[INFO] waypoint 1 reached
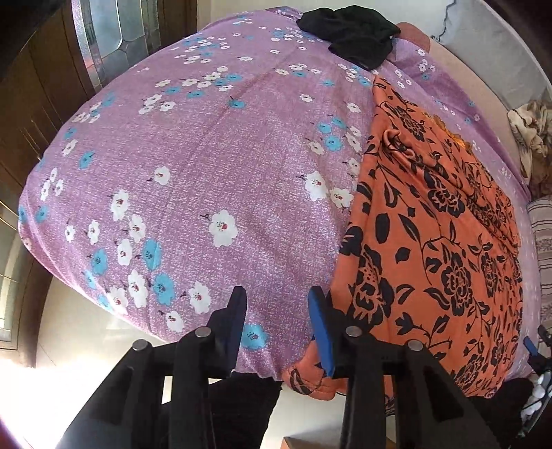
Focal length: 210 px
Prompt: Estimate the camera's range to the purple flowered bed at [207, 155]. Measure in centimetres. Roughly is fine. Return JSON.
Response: {"value_cm": 17}

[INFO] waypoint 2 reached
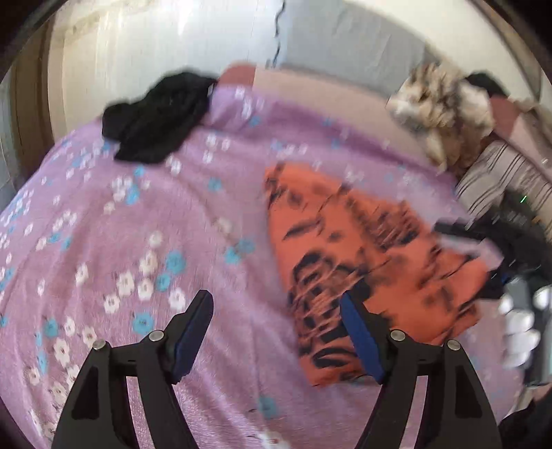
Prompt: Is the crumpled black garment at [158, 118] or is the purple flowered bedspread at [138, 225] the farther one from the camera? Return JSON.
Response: {"value": "crumpled black garment"}

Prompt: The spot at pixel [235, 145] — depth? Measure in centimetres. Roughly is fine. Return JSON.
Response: {"value_cm": 40}

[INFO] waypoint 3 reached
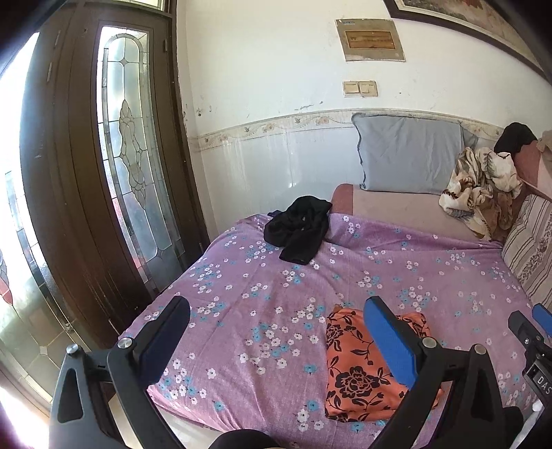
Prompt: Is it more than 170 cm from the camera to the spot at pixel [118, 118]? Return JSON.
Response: {"value": false}

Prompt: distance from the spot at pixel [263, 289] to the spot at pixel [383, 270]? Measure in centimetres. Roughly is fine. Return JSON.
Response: {"value_cm": 41}

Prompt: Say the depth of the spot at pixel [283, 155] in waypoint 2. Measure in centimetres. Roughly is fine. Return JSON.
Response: {"value_cm": 41}

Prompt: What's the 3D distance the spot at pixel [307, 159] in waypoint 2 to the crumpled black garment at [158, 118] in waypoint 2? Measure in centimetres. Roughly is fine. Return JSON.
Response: {"value_cm": 33}

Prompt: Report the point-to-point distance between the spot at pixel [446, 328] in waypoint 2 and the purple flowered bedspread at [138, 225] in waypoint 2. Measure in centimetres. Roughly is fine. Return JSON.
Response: {"value_cm": 35}

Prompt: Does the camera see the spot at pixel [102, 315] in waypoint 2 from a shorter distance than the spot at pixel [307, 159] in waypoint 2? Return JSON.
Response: {"value": true}

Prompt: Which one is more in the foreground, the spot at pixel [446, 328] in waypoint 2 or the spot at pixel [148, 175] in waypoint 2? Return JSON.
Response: {"value": "spot at pixel [446, 328] in waypoint 2"}

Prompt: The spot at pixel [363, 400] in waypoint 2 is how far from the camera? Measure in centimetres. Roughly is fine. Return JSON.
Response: {"value_cm": 13}

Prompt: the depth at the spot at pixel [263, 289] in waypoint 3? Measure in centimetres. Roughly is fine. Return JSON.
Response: {"value_cm": 66}

